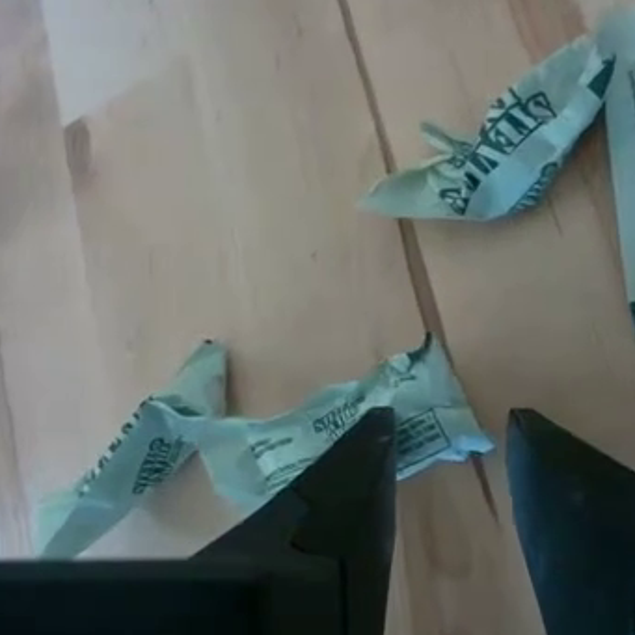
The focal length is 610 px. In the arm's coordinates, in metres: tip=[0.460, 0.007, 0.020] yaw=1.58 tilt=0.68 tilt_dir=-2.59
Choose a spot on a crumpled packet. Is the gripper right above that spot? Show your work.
Crumpled packet: at (270, 445)
Where the gripper would land: (454, 434)
Offset right in the picture ≈ -0.036 m
Offset up in the picture ≈ -0.001 m
Picture right, in the arm's axes = (cos(yaw), sin(yaw)) = (cos(1.58), sin(1.58)) = (-0.009, 1.000)
Picture up, in the arm's axes = (-sin(yaw), cos(yaw)) = (-1.000, -0.009)
Move = offset right · picture right + offset up · picture up = -0.036 · (-0.009, 1.000) + (-0.001) · (-1.000, -0.009) = (0.001, -0.036) m
Goal = tip + move = (0.460, 0.007) + (0.001, -0.036) = (0.461, -0.029) m
Distance to move = √(0.001² + (-0.036)²) = 0.036 m
Lined up (within 0.02 m)? 0.036 ≥ 0.02, so no
